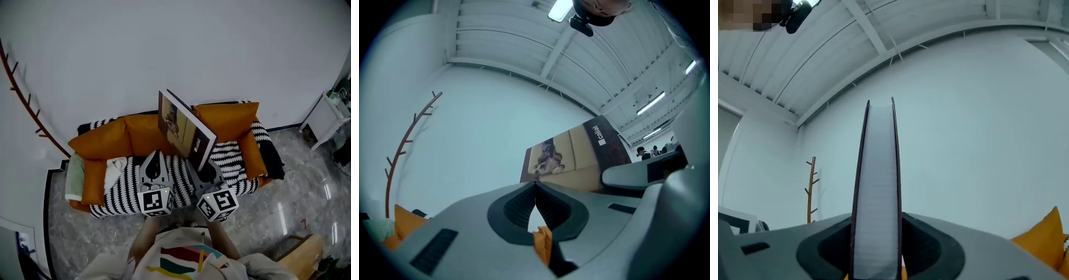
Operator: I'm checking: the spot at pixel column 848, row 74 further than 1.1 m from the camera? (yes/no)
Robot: yes
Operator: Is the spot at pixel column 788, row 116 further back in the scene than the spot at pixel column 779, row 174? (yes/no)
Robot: yes
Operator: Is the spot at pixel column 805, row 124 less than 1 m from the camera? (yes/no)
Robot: no
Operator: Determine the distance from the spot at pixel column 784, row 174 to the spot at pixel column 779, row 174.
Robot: 0.06 m
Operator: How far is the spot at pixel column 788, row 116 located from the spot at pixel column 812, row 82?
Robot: 0.76 m
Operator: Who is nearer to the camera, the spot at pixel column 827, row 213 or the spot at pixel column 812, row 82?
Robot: the spot at pixel column 827, row 213
